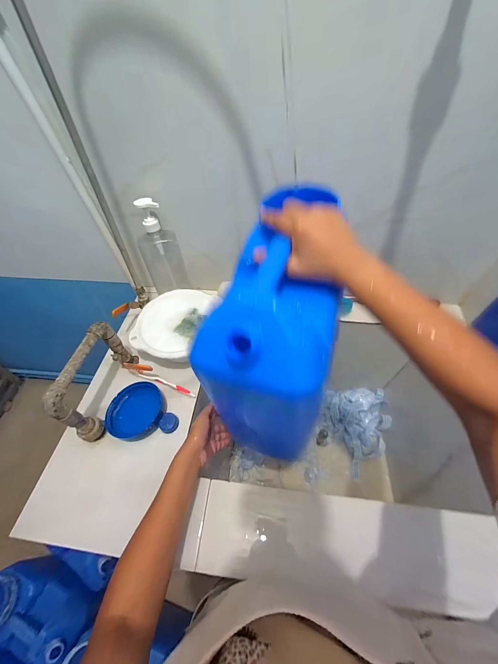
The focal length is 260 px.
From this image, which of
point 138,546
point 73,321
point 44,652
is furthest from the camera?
point 73,321

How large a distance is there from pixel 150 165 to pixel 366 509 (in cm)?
78.9

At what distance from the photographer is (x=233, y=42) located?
37.8 centimetres

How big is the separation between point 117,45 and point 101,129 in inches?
5.24

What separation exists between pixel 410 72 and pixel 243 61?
0.818 ft

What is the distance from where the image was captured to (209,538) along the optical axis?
44.3cm

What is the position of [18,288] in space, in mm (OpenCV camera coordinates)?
(-1148, -215, 1283)

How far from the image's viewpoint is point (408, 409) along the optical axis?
866 millimetres

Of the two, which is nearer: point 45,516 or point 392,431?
point 45,516

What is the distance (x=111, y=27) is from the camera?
1.256 ft

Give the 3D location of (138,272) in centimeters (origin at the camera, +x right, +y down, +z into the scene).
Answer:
(-32.2, -17.2, 74.7)

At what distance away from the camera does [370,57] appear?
38.0 centimetres

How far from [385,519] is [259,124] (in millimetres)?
721

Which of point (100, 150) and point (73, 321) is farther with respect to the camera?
point (73, 321)

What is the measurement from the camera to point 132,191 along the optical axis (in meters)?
0.579

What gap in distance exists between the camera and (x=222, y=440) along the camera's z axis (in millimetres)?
566

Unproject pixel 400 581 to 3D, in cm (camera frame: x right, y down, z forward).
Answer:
(23.0, 37.8, 38.9)

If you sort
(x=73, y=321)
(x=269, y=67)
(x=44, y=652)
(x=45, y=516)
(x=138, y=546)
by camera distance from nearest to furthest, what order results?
(x=138, y=546)
(x=269, y=67)
(x=45, y=516)
(x=44, y=652)
(x=73, y=321)

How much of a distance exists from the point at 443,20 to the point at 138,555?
0.812 metres

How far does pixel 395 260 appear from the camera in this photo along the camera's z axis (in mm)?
619

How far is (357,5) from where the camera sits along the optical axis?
0.345m

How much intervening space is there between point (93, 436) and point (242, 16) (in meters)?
0.732
